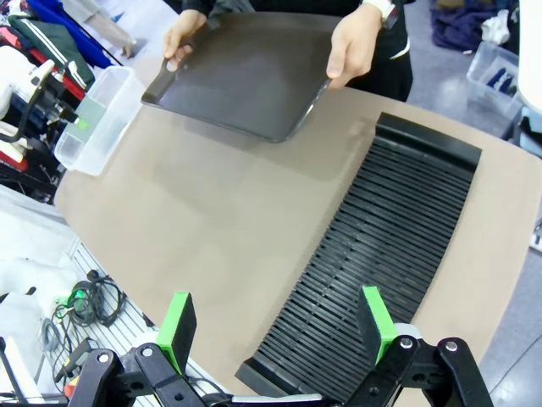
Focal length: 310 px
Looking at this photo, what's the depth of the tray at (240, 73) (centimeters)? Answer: 51.0 centimeters.
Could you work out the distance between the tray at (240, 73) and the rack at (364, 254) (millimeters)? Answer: 371 millimeters.
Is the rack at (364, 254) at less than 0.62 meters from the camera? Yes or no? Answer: Yes.
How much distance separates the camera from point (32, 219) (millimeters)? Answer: 1602 millimeters.
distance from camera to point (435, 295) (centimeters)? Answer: 39.2 centimeters.
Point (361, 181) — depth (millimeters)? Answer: 472 millimeters.
